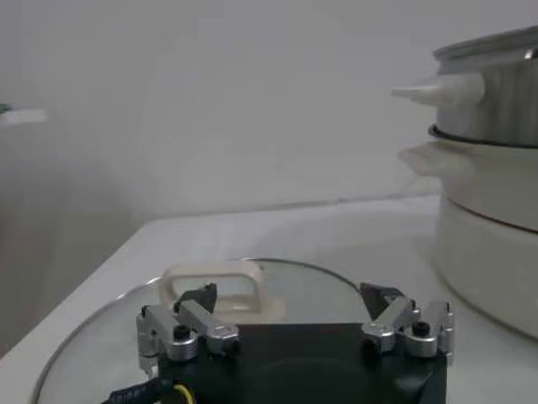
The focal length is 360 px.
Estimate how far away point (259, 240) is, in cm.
51.7
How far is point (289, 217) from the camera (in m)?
0.598
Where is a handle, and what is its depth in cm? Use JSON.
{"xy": [447, 90], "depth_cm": 26.8}
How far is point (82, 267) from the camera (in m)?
0.707
